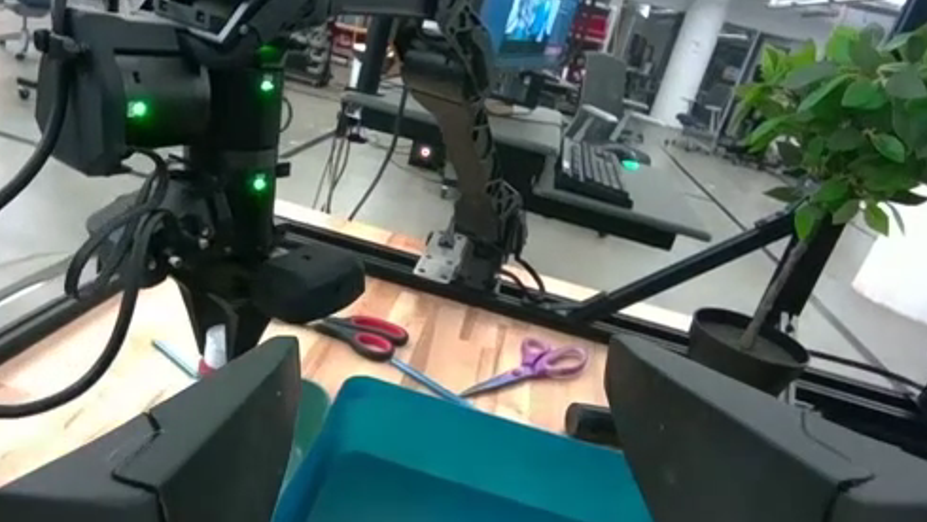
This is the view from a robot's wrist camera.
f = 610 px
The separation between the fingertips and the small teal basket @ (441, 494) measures 41.3 cm.
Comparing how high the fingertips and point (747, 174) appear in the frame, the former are lower.
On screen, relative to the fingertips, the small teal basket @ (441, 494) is lower.
